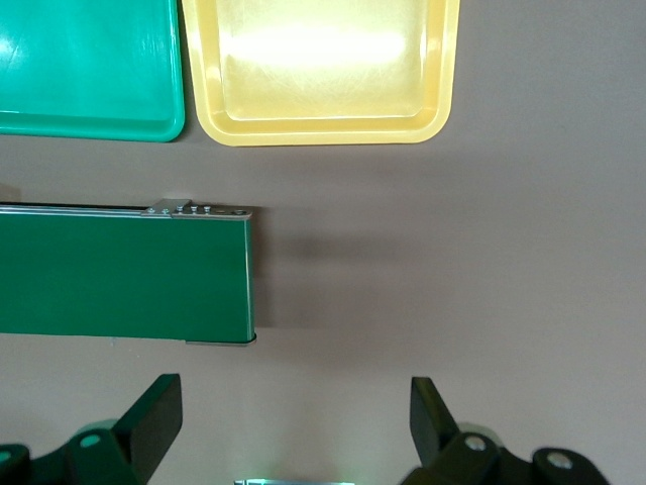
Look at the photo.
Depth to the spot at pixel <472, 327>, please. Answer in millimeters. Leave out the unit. 525
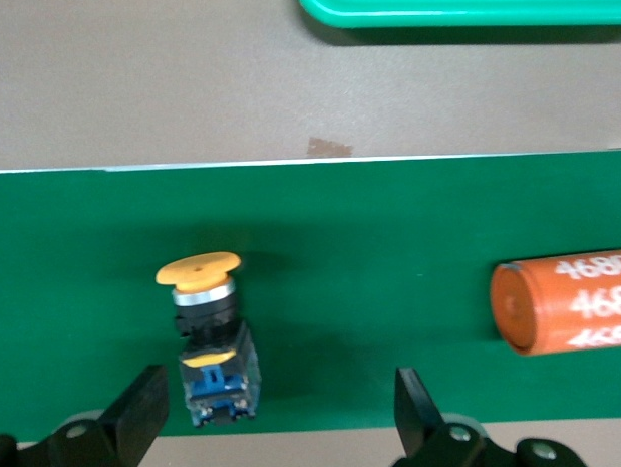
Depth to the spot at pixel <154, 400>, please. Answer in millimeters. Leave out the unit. 138
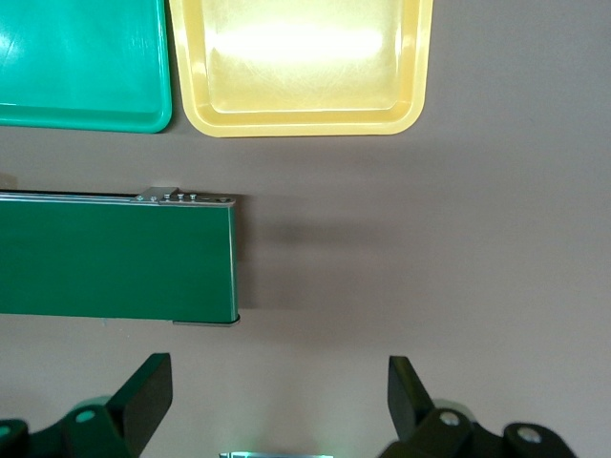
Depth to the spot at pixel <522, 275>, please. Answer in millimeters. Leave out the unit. 502
